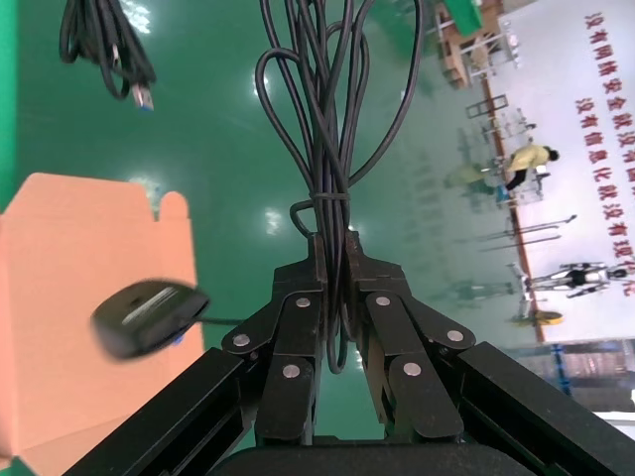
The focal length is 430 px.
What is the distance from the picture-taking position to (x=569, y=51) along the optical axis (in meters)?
3.79

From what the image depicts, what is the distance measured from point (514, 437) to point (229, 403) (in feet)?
0.19

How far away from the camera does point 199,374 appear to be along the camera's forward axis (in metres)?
0.09

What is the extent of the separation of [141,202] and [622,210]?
408.7 centimetres

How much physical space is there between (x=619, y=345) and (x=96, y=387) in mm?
4170

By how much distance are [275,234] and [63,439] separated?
0.54 metres

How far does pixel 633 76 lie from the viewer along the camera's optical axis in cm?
360.8

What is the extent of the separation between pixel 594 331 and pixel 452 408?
14.069ft

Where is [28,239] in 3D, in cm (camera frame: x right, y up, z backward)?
(-29.2, -0.1, -42.7)

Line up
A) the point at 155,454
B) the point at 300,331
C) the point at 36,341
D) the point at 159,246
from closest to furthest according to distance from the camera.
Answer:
the point at 155,454, the point at 300,331, the point at 36,341, the point at 159,246

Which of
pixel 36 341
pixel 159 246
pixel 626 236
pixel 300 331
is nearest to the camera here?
pixel 300 331

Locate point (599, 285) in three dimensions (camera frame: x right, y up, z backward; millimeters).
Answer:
(2347, -392, -3625)

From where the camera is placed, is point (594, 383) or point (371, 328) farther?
point (594, 383)

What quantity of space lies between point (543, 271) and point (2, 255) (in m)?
4.13

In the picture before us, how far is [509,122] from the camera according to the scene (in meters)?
3.93

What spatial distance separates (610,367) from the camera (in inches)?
140.25

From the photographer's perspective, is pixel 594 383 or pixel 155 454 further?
pixel 594 383

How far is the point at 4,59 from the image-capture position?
0.50 meters

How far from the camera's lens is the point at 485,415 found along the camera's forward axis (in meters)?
0.09

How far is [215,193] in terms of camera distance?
76.2cm

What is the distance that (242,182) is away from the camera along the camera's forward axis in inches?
32.80

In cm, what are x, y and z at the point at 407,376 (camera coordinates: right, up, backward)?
(1.8, -2.8, -8.7)
